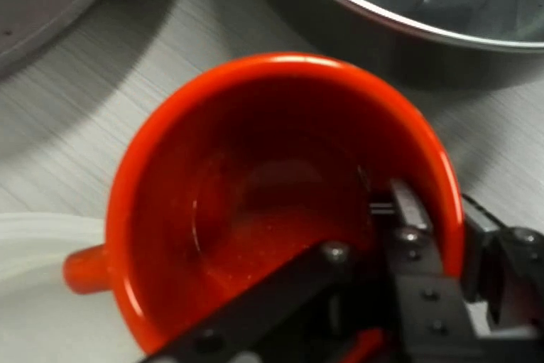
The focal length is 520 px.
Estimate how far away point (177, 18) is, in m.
0.296
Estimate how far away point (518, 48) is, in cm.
18.0
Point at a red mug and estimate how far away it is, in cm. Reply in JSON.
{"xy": [288, 134], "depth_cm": 20.3}
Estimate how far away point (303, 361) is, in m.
0.111
